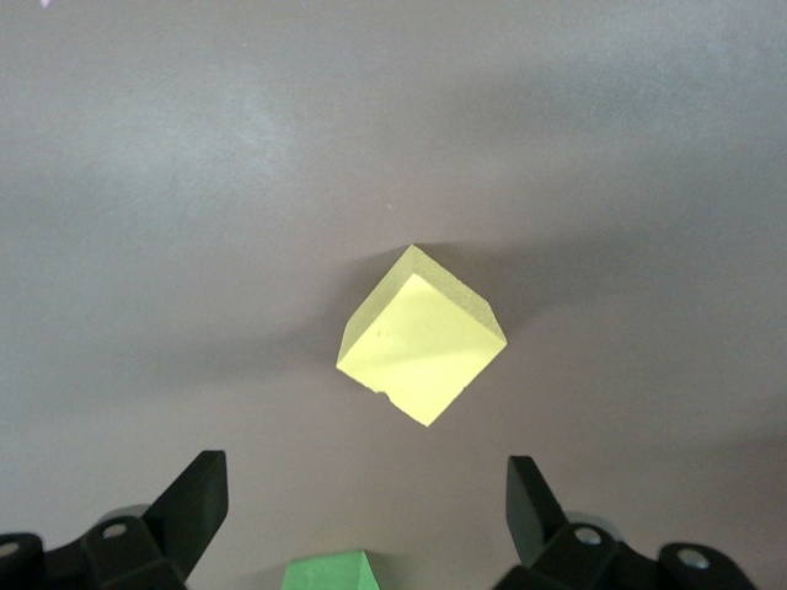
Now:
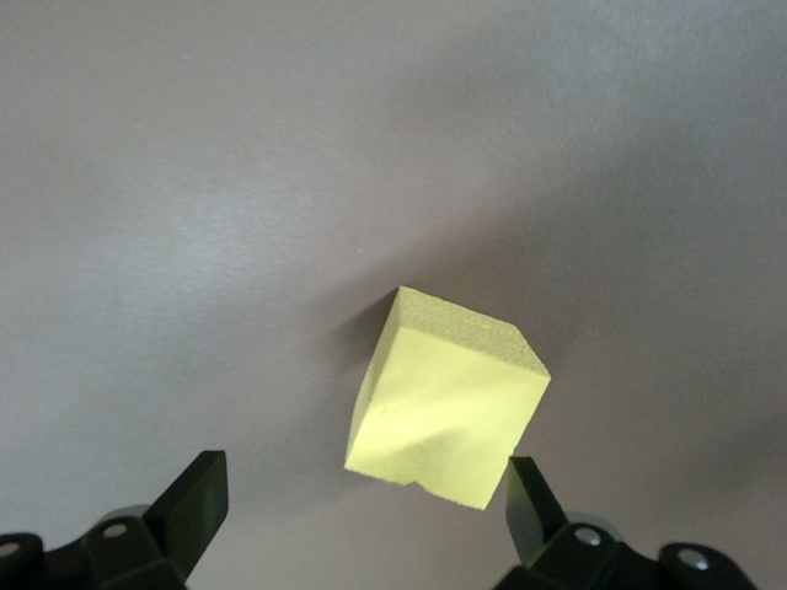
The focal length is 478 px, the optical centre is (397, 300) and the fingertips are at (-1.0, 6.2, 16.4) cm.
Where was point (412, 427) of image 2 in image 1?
[396, 351]
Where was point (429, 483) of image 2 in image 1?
[394, 396]
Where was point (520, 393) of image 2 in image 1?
[482, 349]
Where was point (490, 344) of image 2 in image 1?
[470, 308]
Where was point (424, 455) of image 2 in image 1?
[397, 374]
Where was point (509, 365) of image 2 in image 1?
[482, 326]
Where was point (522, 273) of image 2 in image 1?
[506, 263]
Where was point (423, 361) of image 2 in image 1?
[421, 305]
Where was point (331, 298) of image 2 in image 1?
[354, 235]
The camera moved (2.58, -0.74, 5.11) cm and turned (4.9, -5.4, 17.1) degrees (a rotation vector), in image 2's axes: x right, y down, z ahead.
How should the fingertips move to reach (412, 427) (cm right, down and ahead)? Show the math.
In image 1: (396, 351)
Lens distortion: small
Corrected for the turn = (396, 351) rotated by (-4.9, 5.4, -17.1) degrees = (462, 384)
Parallax in x = 462 - 412 = 50 px
Pixels from centre = 462 - 397 = 65 px
Depth = (focal length × move right - pixels from centre × move ahead) / parallax = (478 × 2.58 - 65 × 5.11) / 50 = (1233.24 - 332.15) / 50 = 901.09 / 50 = 18.0 cm
Right of the camera = (x - centre x) × depth / focal length = (412 - 397) × 18.0 / 478 = 0.6 cm
Down from the camera = (y - centre y) × depth / focal length = (427 - 300) × 18.0 / 478 = 4.8 cm
From the fingertips = (right, down, depth) - fingertips = (0.6, 4.8, 18.0) - (-1.0, 6.2, 16.4) = (1.6, -1.4, 1.6) cm
Would closing now pinch that exact spot? no
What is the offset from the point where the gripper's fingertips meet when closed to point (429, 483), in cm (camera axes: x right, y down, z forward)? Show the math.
In image 1: (394, 396)
Lens distortion: small
Corrected for the turn = (394, 396) rotated by (-4.9, 5.4, -17.1) degrees = (474, 429)
Parallax in y = 429 - 483 = -54 px
Pixels from centre = 429 - 300 = 129 px
Depth = (focal length × move down - pixels from centre × move ahead) / parallax = (478 × (-0.74) - 129 × 5.11) / (-54) = (-353.72 - 659.19) / (-54) = -1012.91 / (-54) = 18.8 cm
Right of the camera = (x - centre x) × depth / focal length = (429 - 397) × 18.8 / 478 = 1.3 cm
Down from the camera = (y - centre y) × depth / focal length = (483 - 300) × 18.8 / 478 = 7.2 cm
From the fingertips = (right, down, depth) - fingertips = (1.3, 7.2, 18.8) - (-1.0, 6.2, 16.4) = (2.3, 1.0, 2.4) cm
Would closing now pinch that exact spot? no
